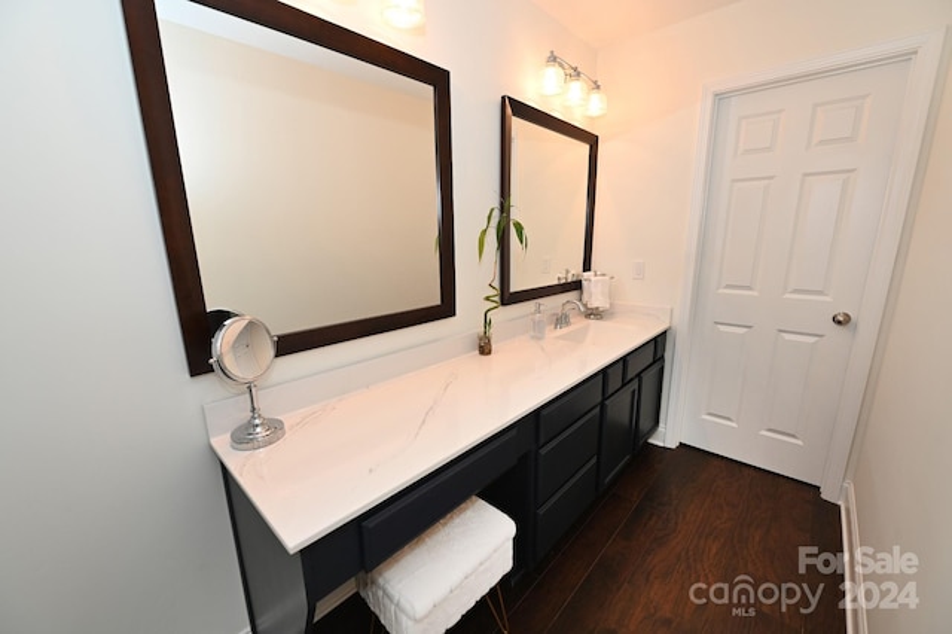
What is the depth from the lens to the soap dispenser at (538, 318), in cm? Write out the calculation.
Edges: (539, 301), (539, 339)
True size across the view ~ 20.5 cm
Apparent size = 339 - 301 = 38 px
Focal length ~ 370 px
Depth = focal length * true size / apparent size = 370 * 20.5 / 38 = 199.6 cm
